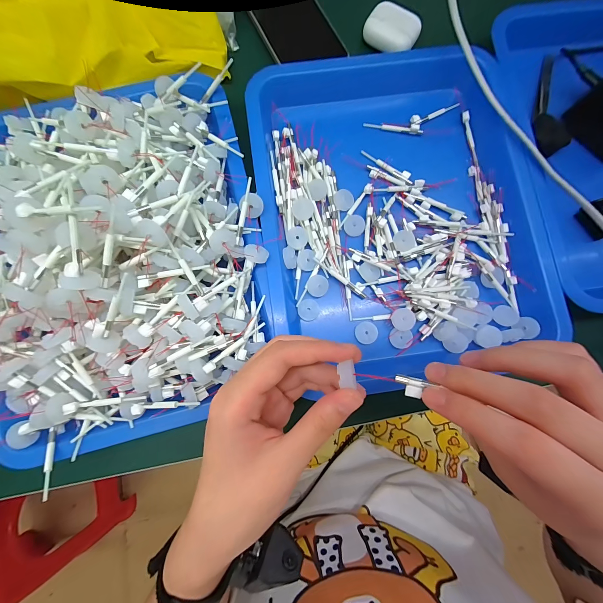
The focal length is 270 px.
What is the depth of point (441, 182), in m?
0.24
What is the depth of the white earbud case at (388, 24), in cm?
30.3
